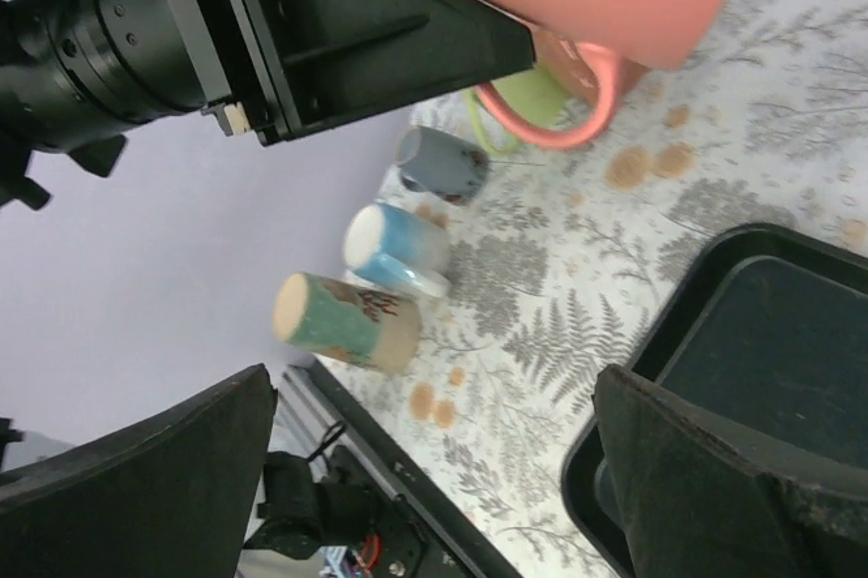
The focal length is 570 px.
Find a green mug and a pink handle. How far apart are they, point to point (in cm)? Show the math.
Green mug: at (351, 322), depth ≈ 57.9 cm
Pink handle: at (602, 59), depth ≈ 17.5 cm
Gap across the image ≈ 16.7 cm
Depth gap = 57.9 - 17.5 = 40.4 cm
Total distance = √(gap across the image² + depth gap²) = √(16.7² + 40.4²) = 43.7 cm
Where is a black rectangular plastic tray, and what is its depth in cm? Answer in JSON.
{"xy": [816, 345], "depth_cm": 33.5}
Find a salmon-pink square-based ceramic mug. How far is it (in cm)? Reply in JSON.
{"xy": [640, 25], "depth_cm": 15.7}
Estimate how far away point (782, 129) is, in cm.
38.3
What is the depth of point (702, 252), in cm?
38.0
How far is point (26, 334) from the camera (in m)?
0.656
